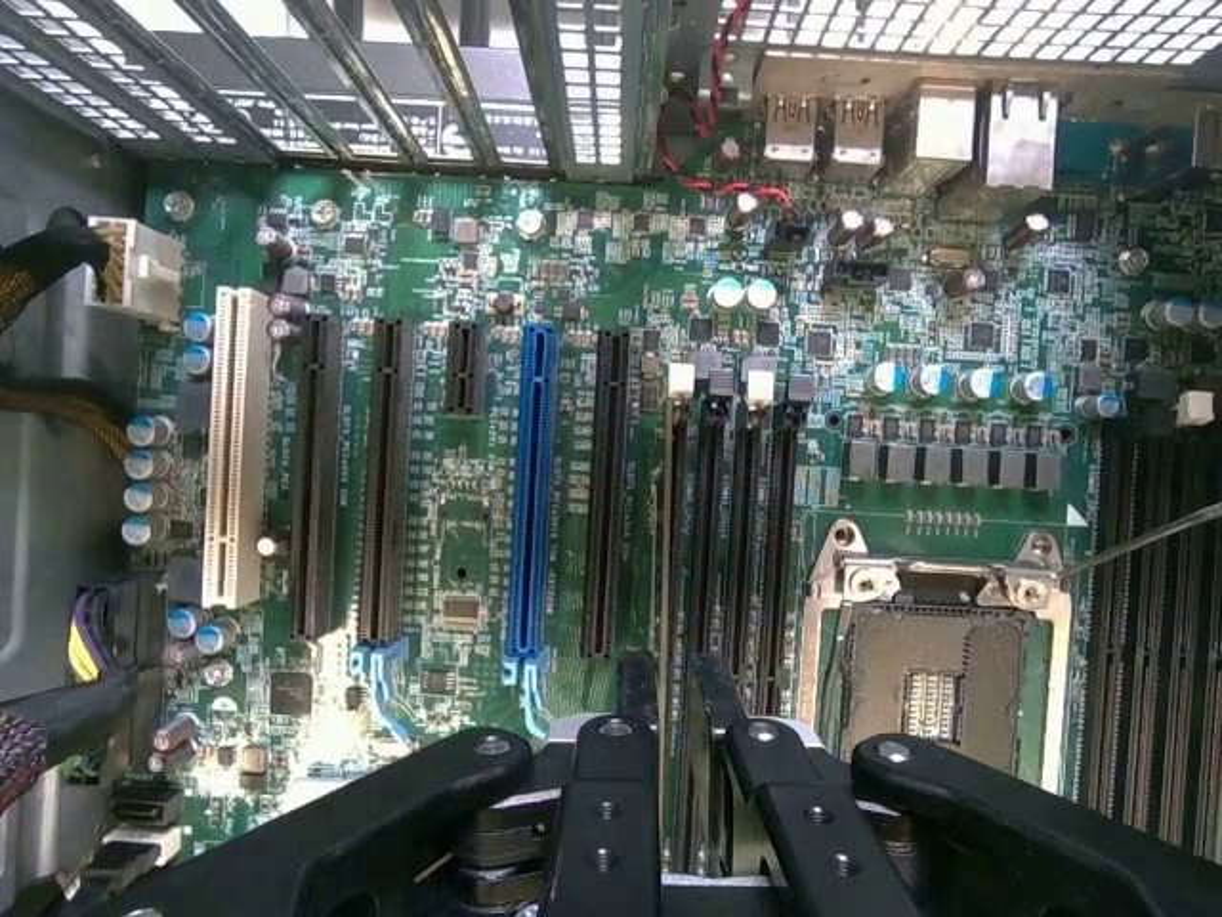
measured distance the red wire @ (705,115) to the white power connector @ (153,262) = 145 mm.
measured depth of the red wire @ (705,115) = 185 mm.
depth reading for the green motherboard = 204 mm.
